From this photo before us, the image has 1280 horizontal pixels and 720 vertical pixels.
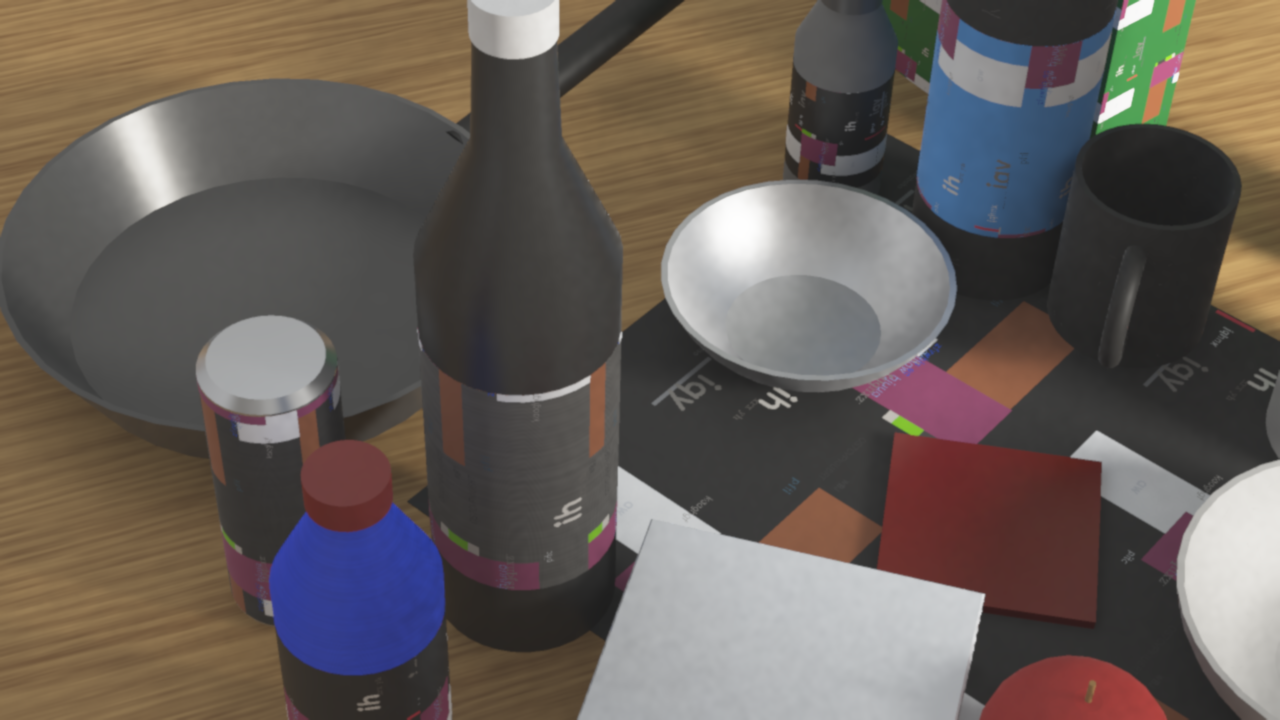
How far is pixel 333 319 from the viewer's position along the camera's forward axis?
1058 mm

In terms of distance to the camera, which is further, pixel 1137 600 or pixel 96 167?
pixel 96 167

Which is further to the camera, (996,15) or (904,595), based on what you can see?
(996,15)

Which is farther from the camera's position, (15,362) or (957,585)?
(15,362)

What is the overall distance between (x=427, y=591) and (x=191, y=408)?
26.8cm

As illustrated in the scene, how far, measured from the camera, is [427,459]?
2.903ft

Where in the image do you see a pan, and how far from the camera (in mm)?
[244,237], 1097 mm

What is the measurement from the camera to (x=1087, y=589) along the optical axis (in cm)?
95.1

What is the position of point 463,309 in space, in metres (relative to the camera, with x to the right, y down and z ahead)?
(-0.062, -0.018, 0.798)

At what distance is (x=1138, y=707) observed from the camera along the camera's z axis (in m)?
0.834

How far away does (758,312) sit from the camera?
3.500 ft

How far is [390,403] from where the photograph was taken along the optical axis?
96.8 cm

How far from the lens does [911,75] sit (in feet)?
3.931

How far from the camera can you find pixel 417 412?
3.353 feet

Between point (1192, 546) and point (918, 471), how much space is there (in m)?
0.130

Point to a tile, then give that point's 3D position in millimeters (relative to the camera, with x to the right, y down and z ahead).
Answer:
(996, 526), at (153, 71, 975)

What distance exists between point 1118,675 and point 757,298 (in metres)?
0.298

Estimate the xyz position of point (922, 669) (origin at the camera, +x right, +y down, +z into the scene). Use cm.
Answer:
(10.8, 11.8, 86.8)

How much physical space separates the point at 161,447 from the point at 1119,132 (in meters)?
0.456
